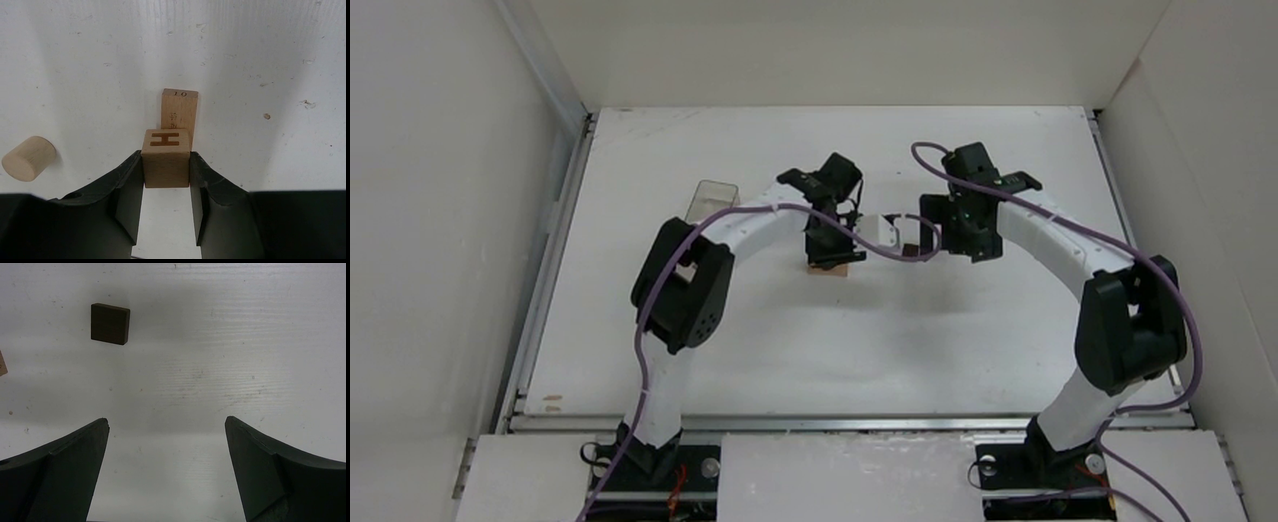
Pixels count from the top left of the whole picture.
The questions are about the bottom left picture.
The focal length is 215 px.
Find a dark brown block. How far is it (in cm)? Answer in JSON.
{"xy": [110, 324], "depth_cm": 17.9}
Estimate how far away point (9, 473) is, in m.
0.06
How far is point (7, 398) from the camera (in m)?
0.24
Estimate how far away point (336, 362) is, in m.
0.20
